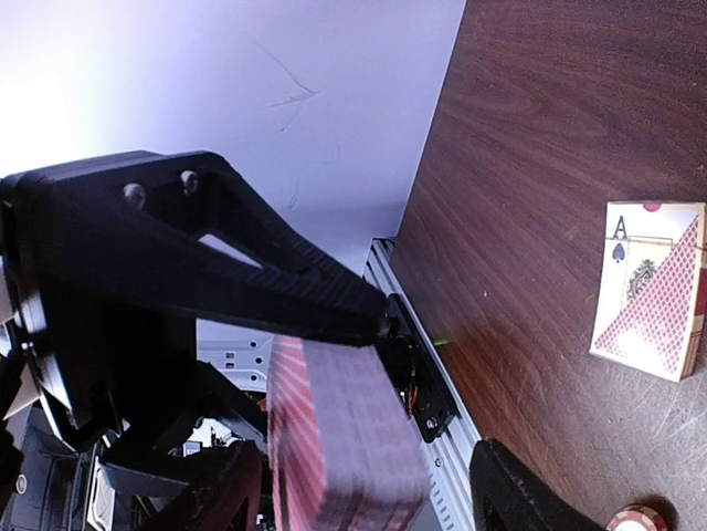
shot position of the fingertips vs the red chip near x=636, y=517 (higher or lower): higher
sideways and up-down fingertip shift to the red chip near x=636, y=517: 0.157 m to the right, 0.101 m down
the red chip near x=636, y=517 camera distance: 0.137 m
